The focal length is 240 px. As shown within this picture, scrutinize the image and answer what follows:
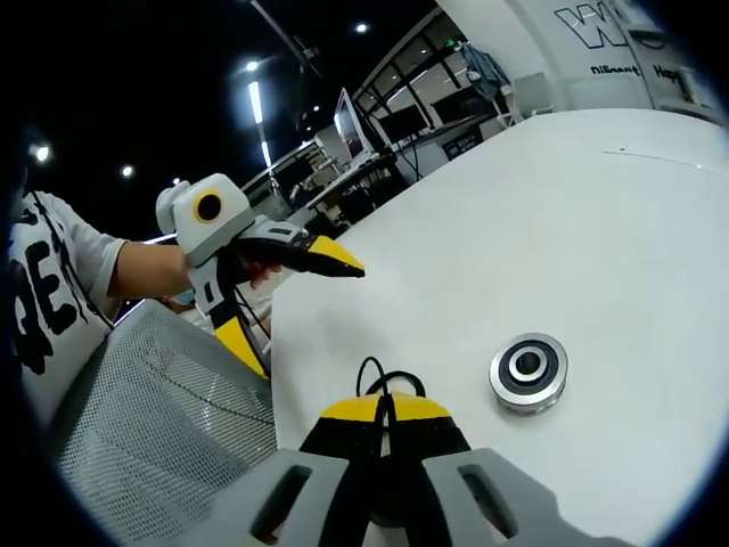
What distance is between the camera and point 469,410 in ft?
0.36

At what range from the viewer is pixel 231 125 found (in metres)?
2.54

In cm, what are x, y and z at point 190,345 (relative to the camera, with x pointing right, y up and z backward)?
(-21.1, -7.6, -21.0)

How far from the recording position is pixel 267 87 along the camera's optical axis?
6.958 feet

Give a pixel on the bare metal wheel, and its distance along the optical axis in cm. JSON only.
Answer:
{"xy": [527, 370], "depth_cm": 9.3}

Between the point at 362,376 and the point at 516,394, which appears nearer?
the point at 516,394

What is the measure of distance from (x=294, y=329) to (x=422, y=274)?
18.6cm

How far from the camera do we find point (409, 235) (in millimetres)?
352

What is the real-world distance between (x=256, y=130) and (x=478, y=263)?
168.50 inches

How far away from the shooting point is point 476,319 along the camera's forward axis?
0.529 ft

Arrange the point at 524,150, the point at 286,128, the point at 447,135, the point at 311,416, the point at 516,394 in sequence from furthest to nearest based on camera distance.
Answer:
the point at 286,128 → the point at 447,135 → the point at 524,150 → the point at 311,416 → the point at 516,394

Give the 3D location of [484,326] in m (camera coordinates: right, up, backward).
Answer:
(0.076, -0.032, -0.152)

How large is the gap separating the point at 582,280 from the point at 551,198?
0.478 ft

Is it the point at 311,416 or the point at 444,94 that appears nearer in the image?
the point at 311,416

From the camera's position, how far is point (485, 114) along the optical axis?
1640 mm

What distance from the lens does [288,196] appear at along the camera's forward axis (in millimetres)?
3276

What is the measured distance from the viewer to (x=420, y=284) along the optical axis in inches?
9.28

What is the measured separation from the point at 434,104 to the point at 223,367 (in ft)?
11.67

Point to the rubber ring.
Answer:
(381, 375)
